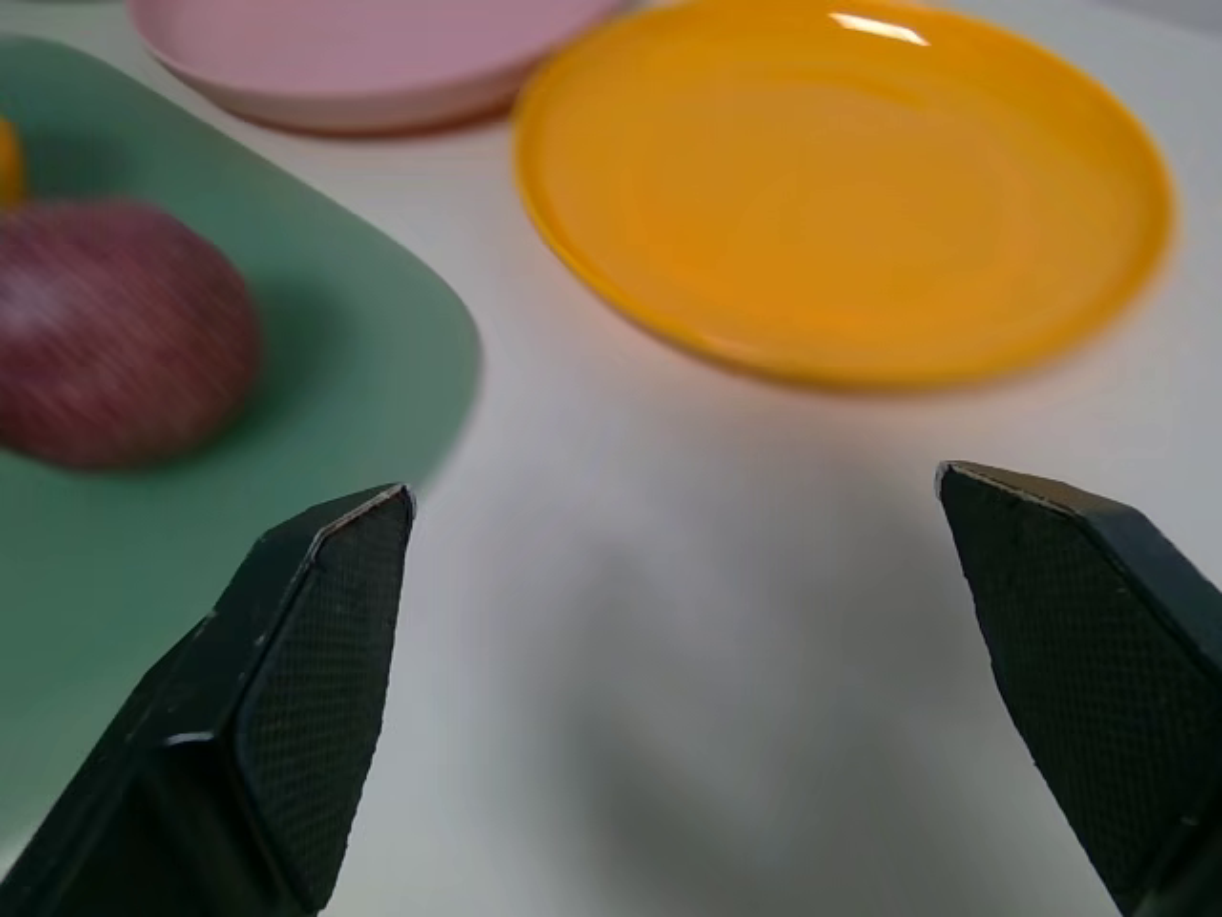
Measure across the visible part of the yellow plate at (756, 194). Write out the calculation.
Physical span ≈ 20.6 cm
Opposite edges: (522, 194), (1173, 194)
Apparent span = 1173 − 522 = 651 px
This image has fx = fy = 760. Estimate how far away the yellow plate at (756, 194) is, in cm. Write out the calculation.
Depth = focal length × physical span ÷ apparent span = 760 × 20.6 ÷ 651 = 24.0 cm
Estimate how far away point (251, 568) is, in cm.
7.0
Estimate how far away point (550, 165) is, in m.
0.25
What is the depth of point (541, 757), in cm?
14.8
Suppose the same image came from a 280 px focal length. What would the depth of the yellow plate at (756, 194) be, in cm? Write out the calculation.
Depth = focal length × physical span ÷ apparent span = 280 × 20.6 ÷ 651 = 8.9 cm
